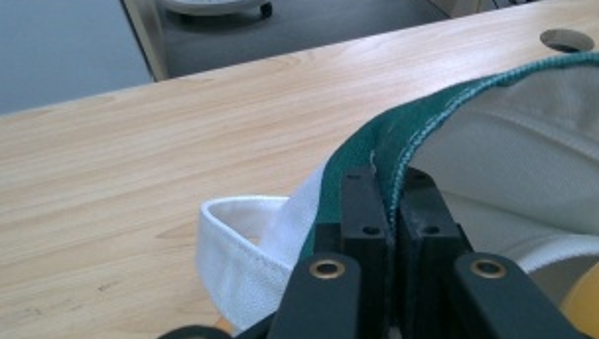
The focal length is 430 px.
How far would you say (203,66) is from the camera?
1636 mm

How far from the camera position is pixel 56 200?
30.6cm

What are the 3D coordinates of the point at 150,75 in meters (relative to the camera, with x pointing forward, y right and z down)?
(1.412, -0.468, -0.297)

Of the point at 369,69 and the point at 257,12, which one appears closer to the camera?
the point at 369,69

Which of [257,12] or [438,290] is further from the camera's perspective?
[257,12]

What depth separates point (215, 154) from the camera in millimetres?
324

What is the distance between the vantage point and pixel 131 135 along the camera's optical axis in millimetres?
351

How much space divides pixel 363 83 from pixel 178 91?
164mm

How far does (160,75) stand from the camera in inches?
55.95

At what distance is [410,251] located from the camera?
0.255 feet

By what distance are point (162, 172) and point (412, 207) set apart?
25.7 centimetres

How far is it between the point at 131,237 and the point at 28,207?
8.4cm

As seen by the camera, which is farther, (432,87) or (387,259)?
(432,87)

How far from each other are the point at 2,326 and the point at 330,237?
23.2cm

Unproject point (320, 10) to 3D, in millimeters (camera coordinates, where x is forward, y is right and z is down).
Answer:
(1893, 95, -698)

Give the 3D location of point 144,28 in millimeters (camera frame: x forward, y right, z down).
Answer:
(1344, -462, -425)

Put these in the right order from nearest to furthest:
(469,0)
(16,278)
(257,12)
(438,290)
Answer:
(438,290)
(16,278)
(469,0)
(257,12)

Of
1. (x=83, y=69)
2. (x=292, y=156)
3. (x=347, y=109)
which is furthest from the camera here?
(x=83, y=69)

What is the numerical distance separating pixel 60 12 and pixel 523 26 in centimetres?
122.0

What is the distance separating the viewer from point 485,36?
1.359 feet

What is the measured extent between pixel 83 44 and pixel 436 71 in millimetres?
1209

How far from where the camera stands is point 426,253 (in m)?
0.077

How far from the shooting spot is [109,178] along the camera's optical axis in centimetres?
31.6
